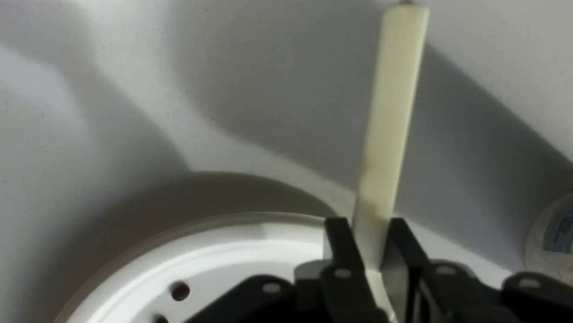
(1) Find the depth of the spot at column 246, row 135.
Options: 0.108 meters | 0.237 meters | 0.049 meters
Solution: 0.237 meters
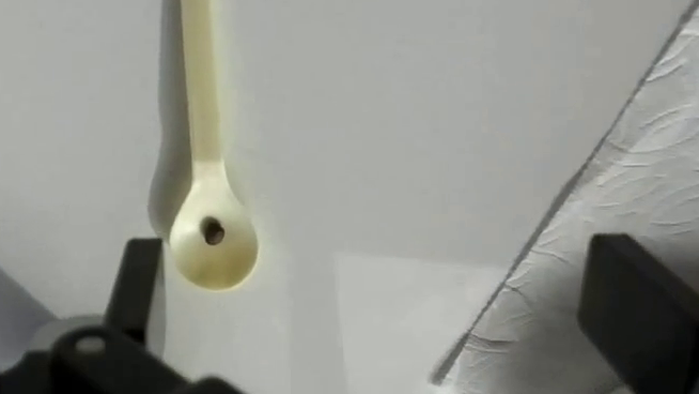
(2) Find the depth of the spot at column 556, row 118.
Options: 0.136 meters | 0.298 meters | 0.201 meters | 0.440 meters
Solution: 0.298 meters
